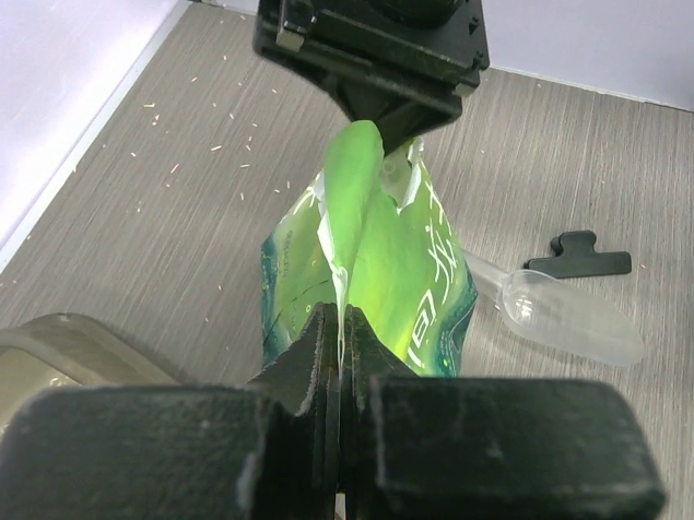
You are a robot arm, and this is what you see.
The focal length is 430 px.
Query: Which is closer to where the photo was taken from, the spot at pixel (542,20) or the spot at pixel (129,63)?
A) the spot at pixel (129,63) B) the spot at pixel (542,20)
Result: B
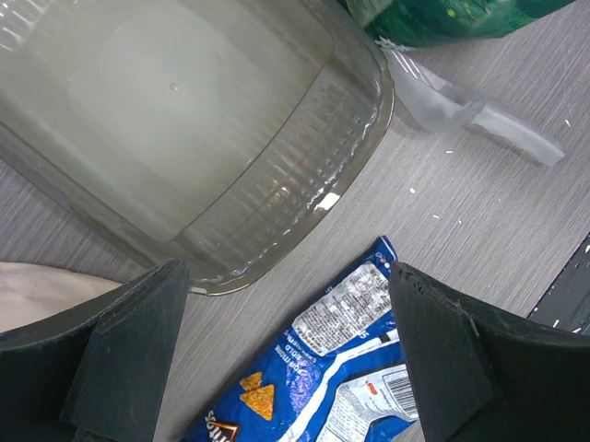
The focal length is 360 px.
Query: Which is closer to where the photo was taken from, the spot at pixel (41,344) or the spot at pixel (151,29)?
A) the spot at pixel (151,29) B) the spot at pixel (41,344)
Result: B
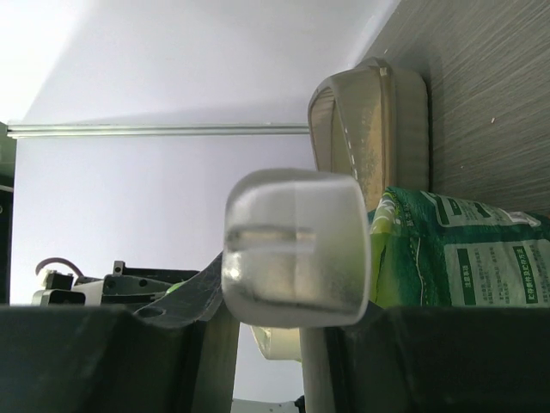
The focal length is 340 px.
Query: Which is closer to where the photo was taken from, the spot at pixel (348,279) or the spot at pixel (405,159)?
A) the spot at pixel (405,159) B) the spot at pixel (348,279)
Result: B
